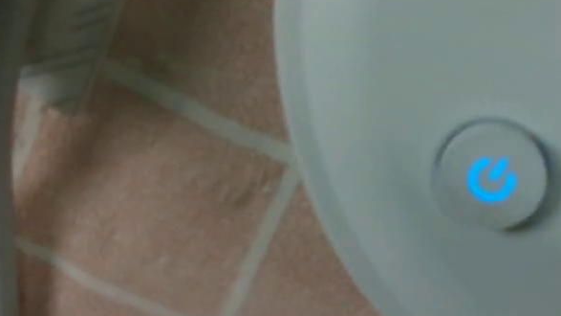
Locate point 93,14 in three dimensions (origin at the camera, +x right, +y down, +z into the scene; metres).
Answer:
(-0.031, -0.024, 0.155)

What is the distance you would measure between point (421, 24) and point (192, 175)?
0.205 ft

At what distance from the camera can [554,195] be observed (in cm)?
11.4

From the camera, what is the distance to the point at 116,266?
0.559 ft

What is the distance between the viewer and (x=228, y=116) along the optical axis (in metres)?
0.157

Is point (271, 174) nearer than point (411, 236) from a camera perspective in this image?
No

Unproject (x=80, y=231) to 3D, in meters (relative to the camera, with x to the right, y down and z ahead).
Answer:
(-0.037, 0.014, 0.170)

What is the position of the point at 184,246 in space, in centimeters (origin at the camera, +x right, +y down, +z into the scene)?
(-1.7, 1.6, 16.6)

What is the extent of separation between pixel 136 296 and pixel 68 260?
0.047 feet

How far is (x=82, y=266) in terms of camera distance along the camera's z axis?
172 mm

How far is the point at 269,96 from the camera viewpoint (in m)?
0.153

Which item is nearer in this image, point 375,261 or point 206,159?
point 375,261

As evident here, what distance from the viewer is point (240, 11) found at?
5.94 inches

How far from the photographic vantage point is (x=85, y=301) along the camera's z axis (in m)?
0.174

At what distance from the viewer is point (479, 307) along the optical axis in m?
0.123

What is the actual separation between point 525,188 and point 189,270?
7.5 cm

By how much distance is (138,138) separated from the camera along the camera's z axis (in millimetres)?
162

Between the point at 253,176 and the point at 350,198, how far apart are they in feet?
0.120

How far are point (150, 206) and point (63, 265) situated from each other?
0.87 inches

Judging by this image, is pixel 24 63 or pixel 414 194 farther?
pixel 24 63

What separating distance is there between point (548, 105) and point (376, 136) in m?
0.024
